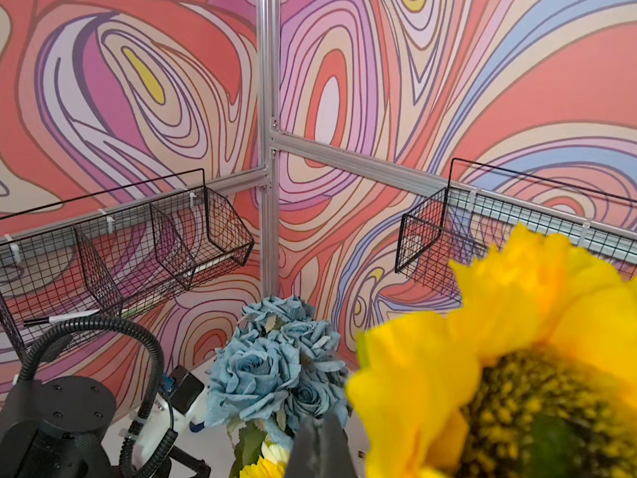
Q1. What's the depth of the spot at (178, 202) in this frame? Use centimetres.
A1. 71.1 centimetres

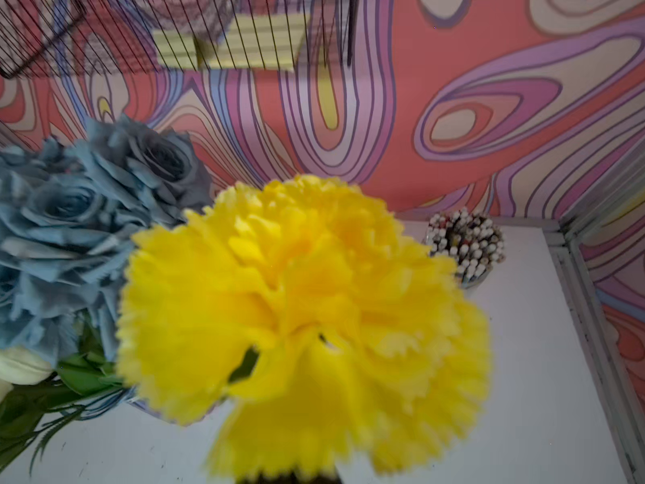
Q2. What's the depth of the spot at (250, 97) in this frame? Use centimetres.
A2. 45.1 centimetres

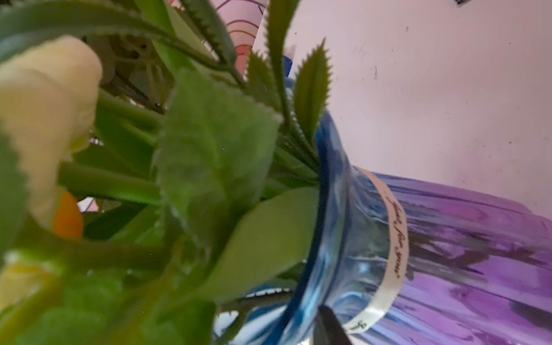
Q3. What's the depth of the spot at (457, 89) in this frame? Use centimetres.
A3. 33.2 centimetres

